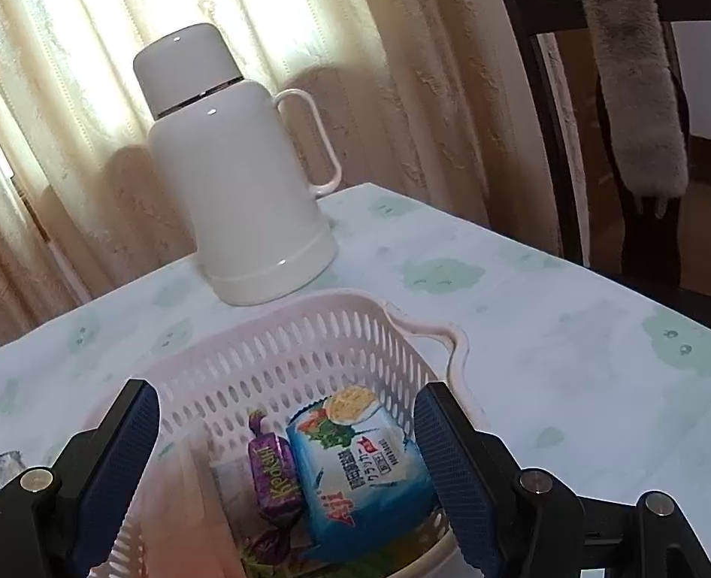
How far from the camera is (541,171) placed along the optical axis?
107.5 cm

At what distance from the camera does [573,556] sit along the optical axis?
6.0 centimetres

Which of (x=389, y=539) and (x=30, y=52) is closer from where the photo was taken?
(x=389, y=539)

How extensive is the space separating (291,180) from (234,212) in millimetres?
55

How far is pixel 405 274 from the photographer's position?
36.2 cm

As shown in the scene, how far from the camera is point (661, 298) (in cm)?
63.2

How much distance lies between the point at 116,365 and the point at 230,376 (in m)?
0.216

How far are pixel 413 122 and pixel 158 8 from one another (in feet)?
1.997

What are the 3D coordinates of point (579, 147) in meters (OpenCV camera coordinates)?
(0.667, -0.395, 1.199)

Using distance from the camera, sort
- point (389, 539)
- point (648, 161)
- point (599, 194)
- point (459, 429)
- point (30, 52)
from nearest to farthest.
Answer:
point (459, 429), point (389, 539), point (648, 161), point (30, 52), point (599, 194)

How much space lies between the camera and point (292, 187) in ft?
1.262

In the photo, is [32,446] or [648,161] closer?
[32,446]

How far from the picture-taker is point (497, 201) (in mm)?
1217

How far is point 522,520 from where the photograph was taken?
7.3cm

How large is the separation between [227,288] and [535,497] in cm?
36.5

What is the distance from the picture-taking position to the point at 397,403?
197 millimetres

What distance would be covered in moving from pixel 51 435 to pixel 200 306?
0.627 ft

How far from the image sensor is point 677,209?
58.8 cm

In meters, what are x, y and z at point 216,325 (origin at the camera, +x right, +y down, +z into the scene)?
(-0.120, 0.033, 0.391)

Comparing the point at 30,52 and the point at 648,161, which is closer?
the point at 648,161

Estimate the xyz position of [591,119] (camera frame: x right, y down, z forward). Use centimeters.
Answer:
(80.2, -53.8, 131.7)

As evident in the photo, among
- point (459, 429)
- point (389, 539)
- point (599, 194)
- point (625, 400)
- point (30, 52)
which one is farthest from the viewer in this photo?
point (599, 194)

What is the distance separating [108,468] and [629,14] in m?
0.687
